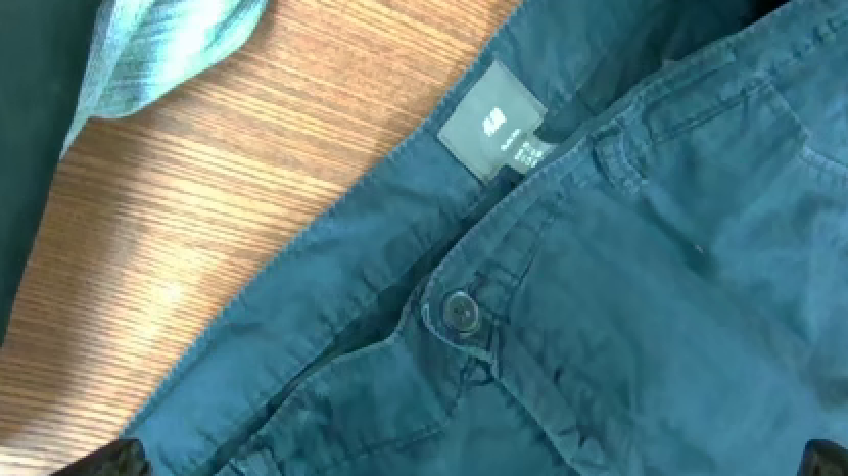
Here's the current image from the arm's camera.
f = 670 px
If the robot collected items in top-down order as shown in the photo, which of the metal button located at [462, 315] or the denim located at [493, 409] would be collected earlier? Format: JSON
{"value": "the metal button"}
Turn the image a quarter turn counterclockwise. Which of the denim located at [493, 409] or the metal button located at [462, 315] would then be further right? Format: JSON
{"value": "the denim"}
